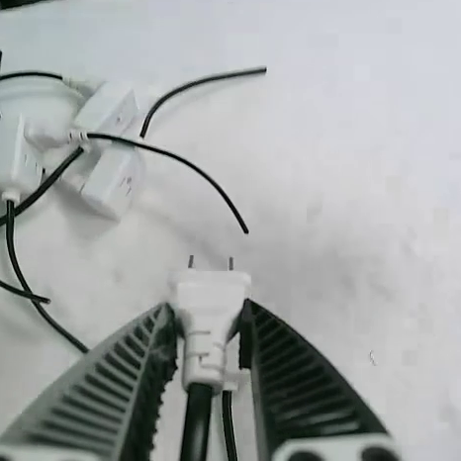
How far should the jaws open to grab the white socket block at 111,186? [cm] Format: JSON
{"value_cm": 3.2}
How big is the white socket block at 111,186 along its longest side? [cm] Format: JSON
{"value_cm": 4.5}
Please tell me the depth of the white socket block at 111,186 as seen from the camera. [cm] Format: JSON
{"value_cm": 27.3}
